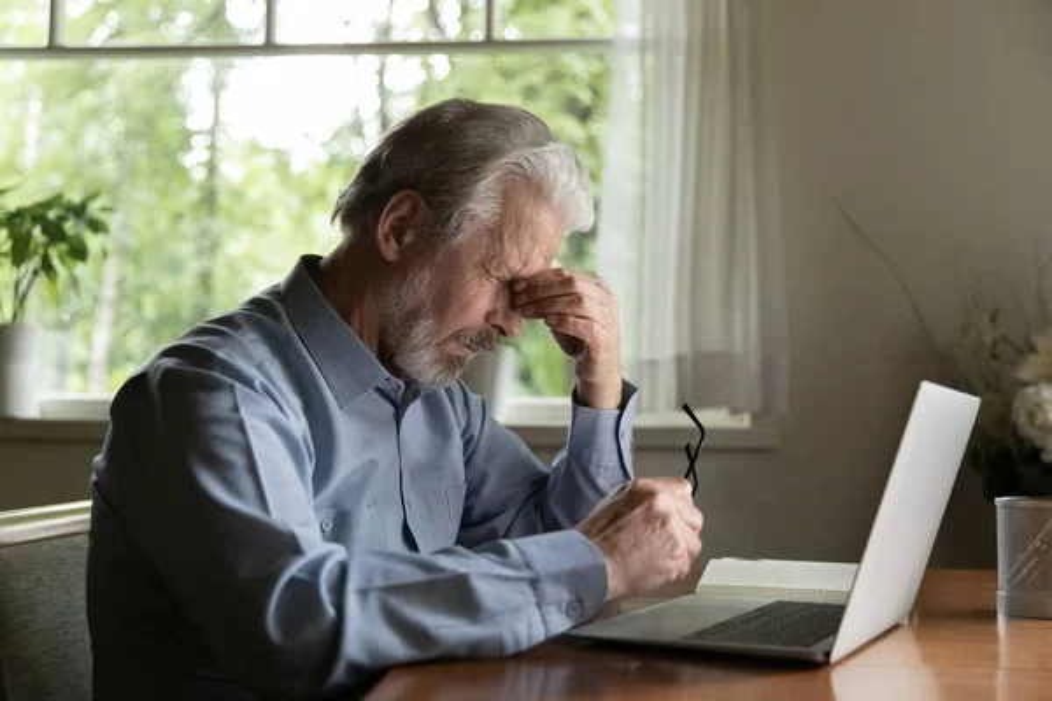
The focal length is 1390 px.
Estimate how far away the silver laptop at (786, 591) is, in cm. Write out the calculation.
Edge pixels: (627, 643), (977, 397)
True size: about 37.3 cm
Size in pixels = sqrt((977 - 627)^2 + (643 - 397)^2) = 428 px
Distance = focal length * true size / size in pixels = 1390 * 37.3 / 428 = 121.1 cm
